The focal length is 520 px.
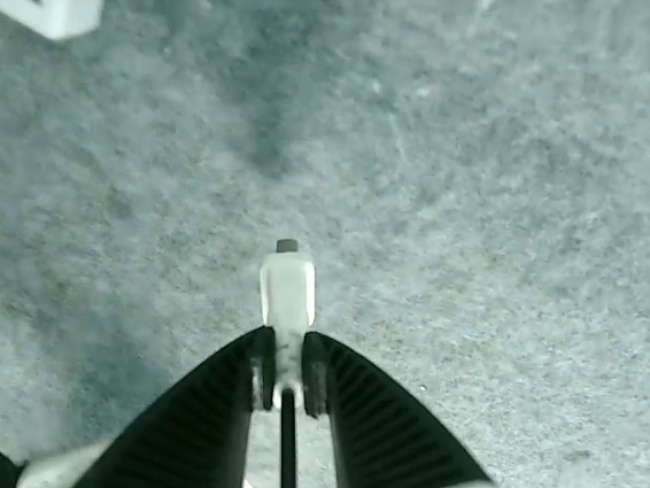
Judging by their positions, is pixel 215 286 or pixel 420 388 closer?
pixel 215 286

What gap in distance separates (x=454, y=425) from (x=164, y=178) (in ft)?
0.535

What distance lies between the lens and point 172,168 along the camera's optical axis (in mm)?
177

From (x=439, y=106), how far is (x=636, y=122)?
63 mm

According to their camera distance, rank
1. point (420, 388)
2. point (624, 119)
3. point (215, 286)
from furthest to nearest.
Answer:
1. point (420, 388)
2. point (215, 286)
3. point (624, 119)

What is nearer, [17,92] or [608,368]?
[17,92]

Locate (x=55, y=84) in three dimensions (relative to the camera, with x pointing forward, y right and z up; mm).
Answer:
(167, -85, 51)

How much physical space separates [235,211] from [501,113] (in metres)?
0.094

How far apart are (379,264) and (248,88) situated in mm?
77

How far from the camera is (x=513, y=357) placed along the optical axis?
0.211 m

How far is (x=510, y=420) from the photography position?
9.01 inches

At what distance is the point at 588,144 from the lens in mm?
167

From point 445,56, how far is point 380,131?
0.029 metres

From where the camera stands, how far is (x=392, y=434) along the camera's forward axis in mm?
94

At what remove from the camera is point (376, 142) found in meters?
0.167

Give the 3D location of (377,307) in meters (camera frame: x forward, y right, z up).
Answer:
(0.202, 0.020, -0.025)

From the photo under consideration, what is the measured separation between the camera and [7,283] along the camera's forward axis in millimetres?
209

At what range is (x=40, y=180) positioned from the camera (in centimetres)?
18.5

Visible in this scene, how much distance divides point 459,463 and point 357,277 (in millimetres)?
113

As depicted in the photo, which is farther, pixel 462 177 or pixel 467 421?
pixel 467 421

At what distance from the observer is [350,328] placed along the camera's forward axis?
20.8 centimetres

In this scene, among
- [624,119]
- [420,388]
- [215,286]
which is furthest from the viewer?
[420,388]

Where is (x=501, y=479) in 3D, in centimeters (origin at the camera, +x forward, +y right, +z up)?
(24.9, 8.5, -11.4)
